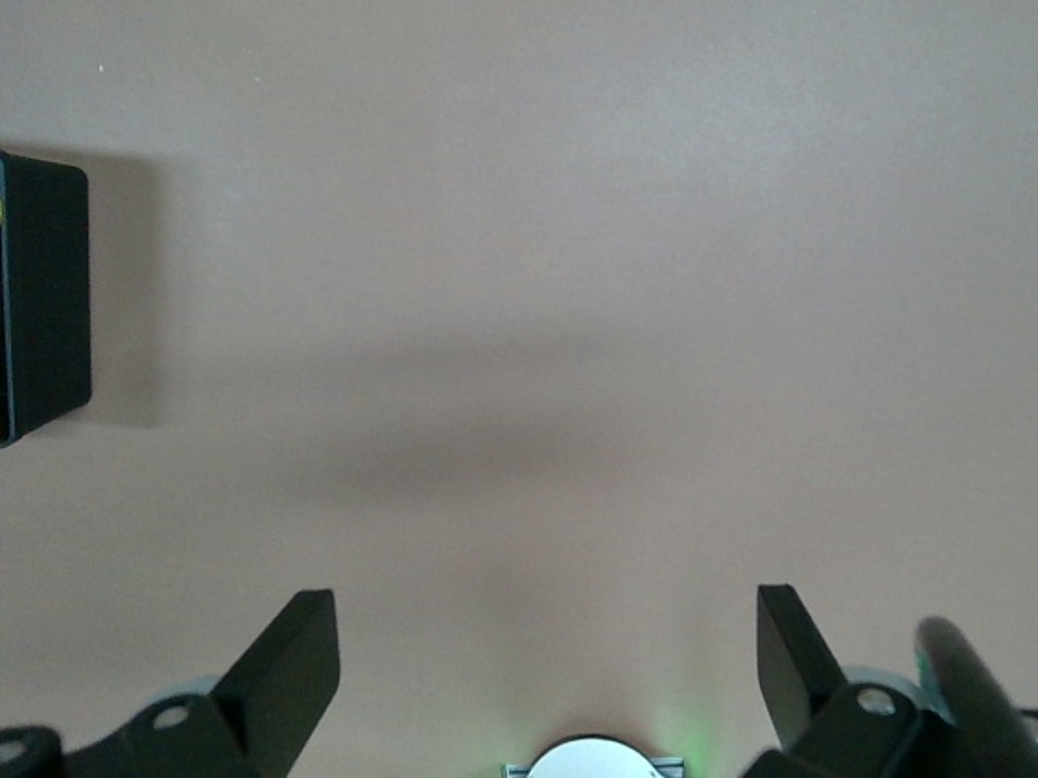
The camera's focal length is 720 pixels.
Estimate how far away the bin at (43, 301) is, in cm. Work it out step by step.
Real span ≈ 22.1 cm
Edge pixels: (46, 161), (46, 423)
Apparent span = 423 − 161 = 262 px
Depth = focal length × real span ÷ apparent span = 720 × 22.1 ÷ 262 = 60.7 cm
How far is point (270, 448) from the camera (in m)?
0.679
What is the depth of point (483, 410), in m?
0.665
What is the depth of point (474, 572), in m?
0.691
